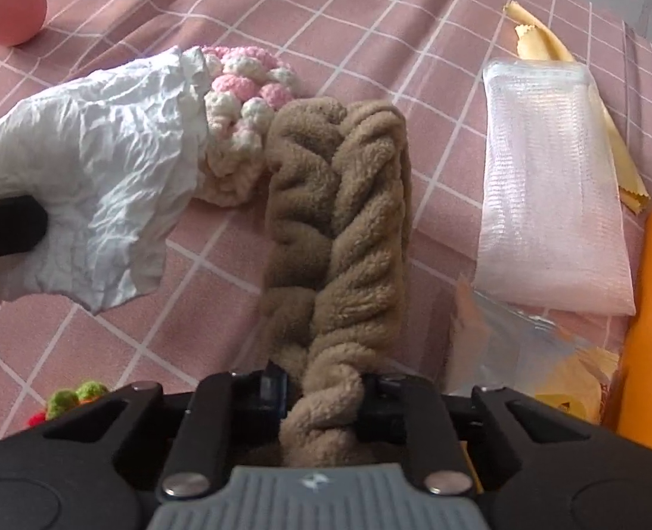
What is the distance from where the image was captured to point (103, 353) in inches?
6.97

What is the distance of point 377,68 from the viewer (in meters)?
0.254

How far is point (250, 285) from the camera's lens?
0.640 feet

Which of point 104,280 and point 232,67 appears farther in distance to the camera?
point 232,67

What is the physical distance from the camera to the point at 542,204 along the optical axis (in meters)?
0.205

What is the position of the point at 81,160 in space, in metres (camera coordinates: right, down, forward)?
(-0.074, -0.031, 0.118)

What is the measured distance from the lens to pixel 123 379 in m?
0.174

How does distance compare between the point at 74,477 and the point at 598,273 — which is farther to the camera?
the point at 598,273

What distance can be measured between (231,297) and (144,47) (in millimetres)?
180

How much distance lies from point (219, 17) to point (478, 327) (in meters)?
0.248

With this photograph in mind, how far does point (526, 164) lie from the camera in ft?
0.697

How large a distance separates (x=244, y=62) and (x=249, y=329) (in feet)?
0.420

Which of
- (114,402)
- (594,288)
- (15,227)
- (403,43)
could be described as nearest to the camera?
(114,402)

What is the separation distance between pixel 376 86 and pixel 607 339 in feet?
0.630

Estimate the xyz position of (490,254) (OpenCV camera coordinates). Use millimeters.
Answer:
(79, -5, 206)

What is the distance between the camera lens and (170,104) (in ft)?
0.436

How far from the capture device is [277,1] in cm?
27.4

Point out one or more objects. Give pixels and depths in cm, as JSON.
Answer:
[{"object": "brown braid", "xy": [338, 219], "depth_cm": 13.0}]
